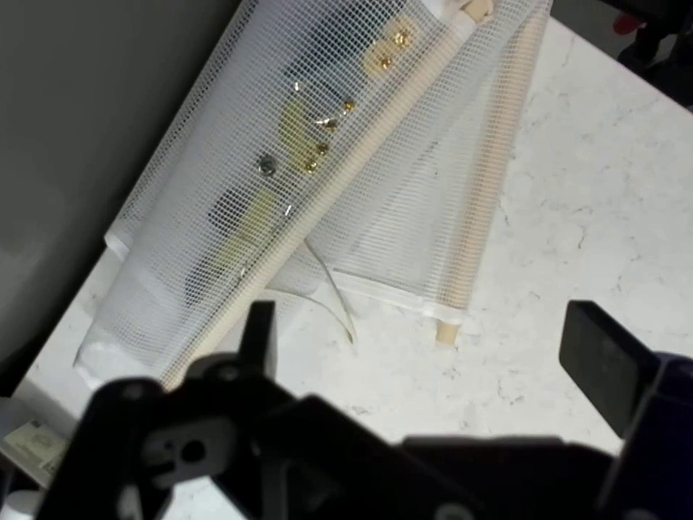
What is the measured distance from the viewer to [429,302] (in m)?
0.34

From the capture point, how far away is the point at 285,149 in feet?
1.01

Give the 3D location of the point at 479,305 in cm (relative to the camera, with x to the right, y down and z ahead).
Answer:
(8.3, 2.8, 33.6)

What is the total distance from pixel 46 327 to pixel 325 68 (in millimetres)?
266

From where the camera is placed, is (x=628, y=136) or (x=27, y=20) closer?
(x=27, y=20)

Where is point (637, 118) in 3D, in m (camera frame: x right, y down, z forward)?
(0.166, -0.082, 0.315)

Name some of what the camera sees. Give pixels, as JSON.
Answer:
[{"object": "white net", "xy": [190, 187]}]

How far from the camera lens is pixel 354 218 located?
1.101ft

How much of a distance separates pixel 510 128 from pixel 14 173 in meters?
0.27

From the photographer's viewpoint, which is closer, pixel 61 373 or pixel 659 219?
pixel 659 219

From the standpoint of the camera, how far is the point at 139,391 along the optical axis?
10.5 centimetres

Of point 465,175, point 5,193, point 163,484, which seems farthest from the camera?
point 465,175

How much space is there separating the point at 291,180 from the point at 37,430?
24.6 centimetres

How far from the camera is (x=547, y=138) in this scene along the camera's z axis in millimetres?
321

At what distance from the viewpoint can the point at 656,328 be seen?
12.85 inches

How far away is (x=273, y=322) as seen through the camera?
0.15m

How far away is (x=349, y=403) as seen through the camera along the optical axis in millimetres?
350

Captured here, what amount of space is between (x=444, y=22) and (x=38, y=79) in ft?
0.64
